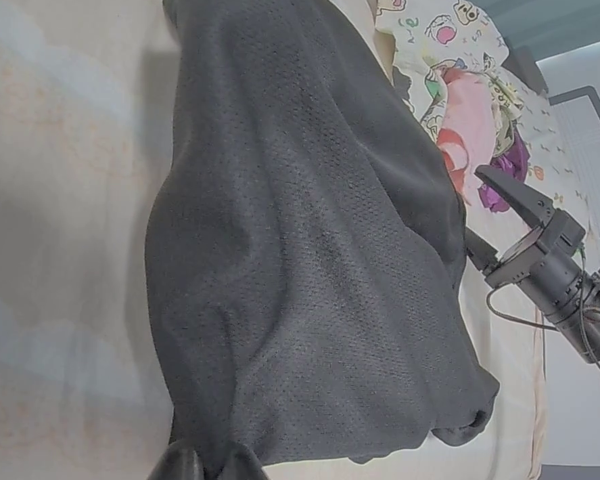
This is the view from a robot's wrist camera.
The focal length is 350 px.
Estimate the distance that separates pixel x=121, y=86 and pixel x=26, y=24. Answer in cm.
Just about 3.7 centimeters.
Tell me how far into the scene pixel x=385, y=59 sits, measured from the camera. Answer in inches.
Its depth is about 12.5 inches.
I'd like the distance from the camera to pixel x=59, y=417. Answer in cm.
I'd say 6.8 centimeters.
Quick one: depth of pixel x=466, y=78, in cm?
34.3 centimeters.
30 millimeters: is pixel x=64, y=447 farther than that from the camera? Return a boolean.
true
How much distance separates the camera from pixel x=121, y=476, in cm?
About 7.8 centimeters from the camera.
